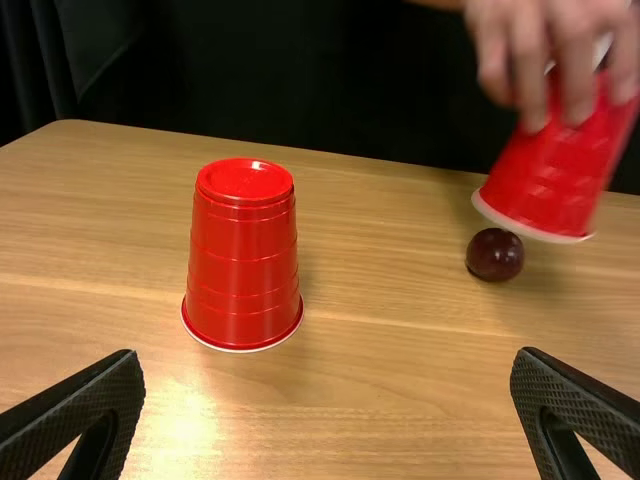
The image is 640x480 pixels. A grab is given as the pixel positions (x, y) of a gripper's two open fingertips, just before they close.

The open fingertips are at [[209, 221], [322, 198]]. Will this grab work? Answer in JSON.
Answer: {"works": false, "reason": "finger_hits_object"}

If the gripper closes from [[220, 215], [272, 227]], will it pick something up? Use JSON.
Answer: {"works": false, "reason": "too_narrow"}

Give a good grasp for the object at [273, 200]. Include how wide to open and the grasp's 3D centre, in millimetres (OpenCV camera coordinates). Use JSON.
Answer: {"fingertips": [[174, 223], [310, 227]], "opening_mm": 87, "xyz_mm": [-51, -8, 253]}

